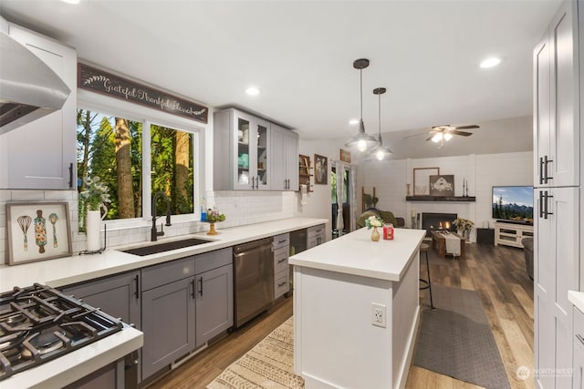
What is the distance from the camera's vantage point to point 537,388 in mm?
1732

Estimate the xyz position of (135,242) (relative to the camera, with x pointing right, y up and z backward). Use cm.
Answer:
(-142, -44, -236)

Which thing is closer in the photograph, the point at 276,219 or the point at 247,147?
the point at 247,147

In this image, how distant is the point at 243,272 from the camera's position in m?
2.64

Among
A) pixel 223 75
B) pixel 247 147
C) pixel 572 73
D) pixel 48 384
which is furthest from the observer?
pixel 247 147

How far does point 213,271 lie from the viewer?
7.62 feet

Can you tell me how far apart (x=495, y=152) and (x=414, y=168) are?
6.64 ft

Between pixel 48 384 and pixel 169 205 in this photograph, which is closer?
pixel 48 384

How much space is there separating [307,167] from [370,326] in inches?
142

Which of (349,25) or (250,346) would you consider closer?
(349,25)

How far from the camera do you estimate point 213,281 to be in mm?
2324

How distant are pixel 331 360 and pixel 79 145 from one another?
2599 millimetres

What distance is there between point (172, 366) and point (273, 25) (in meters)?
2.61

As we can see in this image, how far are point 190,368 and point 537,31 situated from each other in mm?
3491

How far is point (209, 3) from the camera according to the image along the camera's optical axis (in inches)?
57.7

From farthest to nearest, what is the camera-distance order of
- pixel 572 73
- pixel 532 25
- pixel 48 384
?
pixel 532 25 > pixel 572 73 > pixel 48 384

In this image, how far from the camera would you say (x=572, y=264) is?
4.20 feet

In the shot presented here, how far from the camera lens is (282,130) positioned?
3930mm

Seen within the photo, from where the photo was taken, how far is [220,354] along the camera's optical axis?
227 centimetres

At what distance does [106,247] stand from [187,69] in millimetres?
1640

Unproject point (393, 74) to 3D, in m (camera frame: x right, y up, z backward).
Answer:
(0.91, 1.08, -2.33)

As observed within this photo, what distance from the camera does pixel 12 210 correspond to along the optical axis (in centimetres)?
166

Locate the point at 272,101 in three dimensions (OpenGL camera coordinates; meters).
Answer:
(-0.23, 1.07, -3.00)
